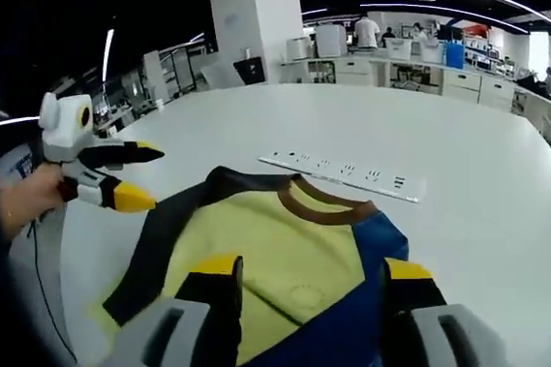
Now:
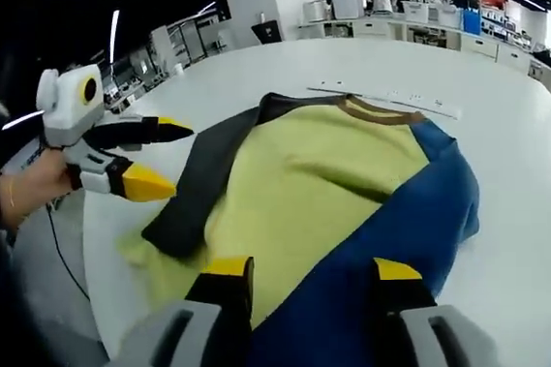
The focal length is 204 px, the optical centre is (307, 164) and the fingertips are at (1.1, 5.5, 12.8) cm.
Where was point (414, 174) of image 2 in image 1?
[346, 294]
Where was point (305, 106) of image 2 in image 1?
[245, 190]
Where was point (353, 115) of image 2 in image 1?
[291, 210]
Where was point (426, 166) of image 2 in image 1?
[361, 283]
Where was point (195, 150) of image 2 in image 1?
[145, 228]
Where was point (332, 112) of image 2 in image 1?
[270, 203]
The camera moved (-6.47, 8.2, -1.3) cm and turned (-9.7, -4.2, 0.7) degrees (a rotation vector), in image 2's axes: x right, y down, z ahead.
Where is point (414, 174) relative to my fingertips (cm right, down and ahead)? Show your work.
Same point in image 1: (346, 294)
Lens distortion: too large to triangulate
Depth ~ 17.2 cm
Right of the camera ~ 10.0 cm
Down from the camera ~ 1.0 cm
From the fingertips = (right, down, depth) - fingertips = (10.0, 1.0, 17.2) - (1.1, 5.5, 12.8) = (8.9, -4.5, 4.4) cm
Would closing now pinch that exact spot? no
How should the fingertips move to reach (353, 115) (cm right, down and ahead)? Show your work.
Same point in image 1: (291, 210)
Lens distortion: small
Without the rotation = (291, 210) rotated by (9.7, 4.2, -0.7) degrees = (307, 175)
Disparity in y = 175 - 115 = 60 px
Pixels from centre = 175 - 164 = 11 px
Depth = (focal length * move down - pixels from centre * move ahead) / disparity = (204 * 8.2 - 11 * (-1.3)) / 60 = (1672.8 - (-14.3)) / 60 = 1687.1 / 60 = 28.1 cm
Right of the camera ~ 6.6 cm
Down from the camera ~ -7.0 cm
From the fingertips = (right, down, depth) - fingertips = (6.6, -7.0, 28.1) - (1.1, 5.5, 12.8) = (5.5, -12.5, 15.3) cm
Would closing now pinch that exact spot? no
